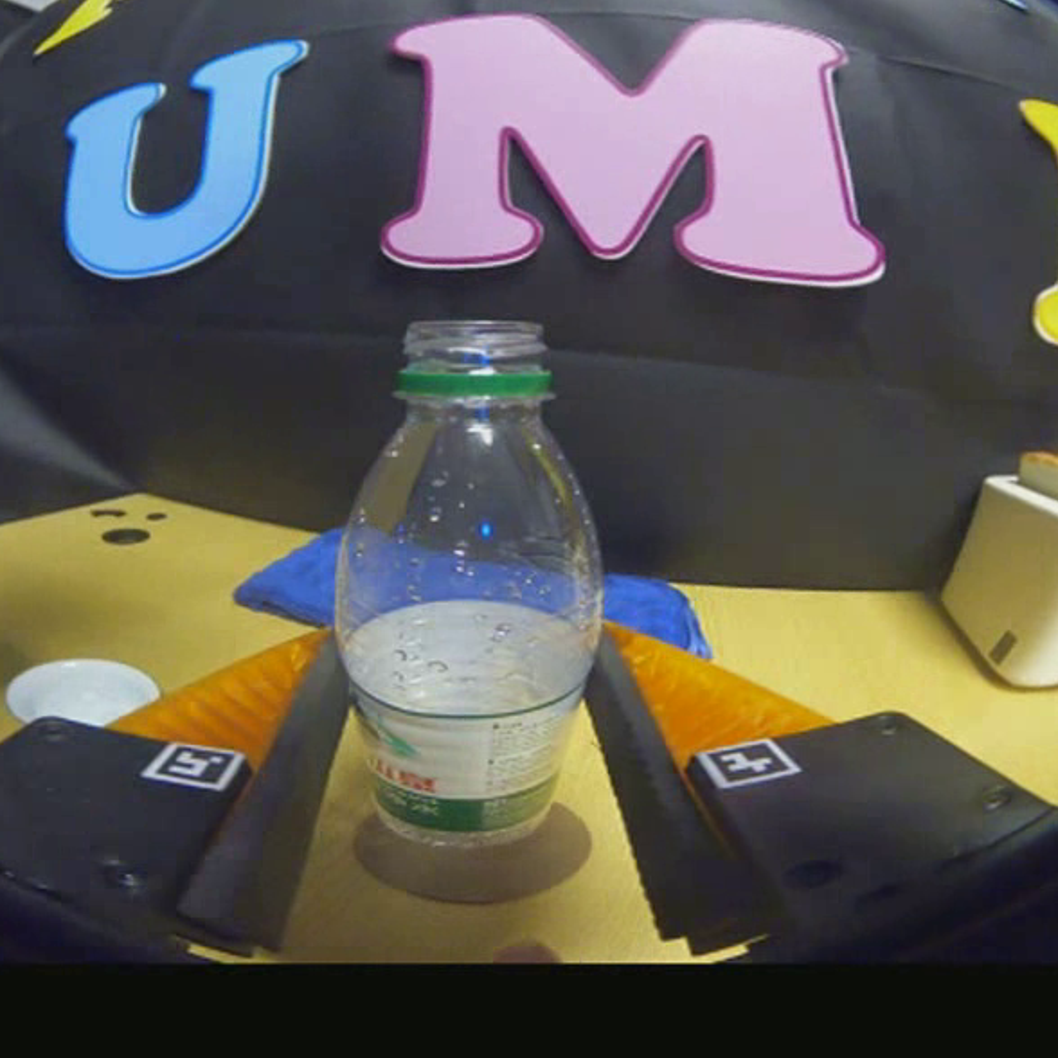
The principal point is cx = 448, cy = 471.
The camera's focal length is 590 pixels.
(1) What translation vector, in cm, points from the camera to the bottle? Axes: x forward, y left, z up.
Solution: (11.3, -0.4, -2.0)
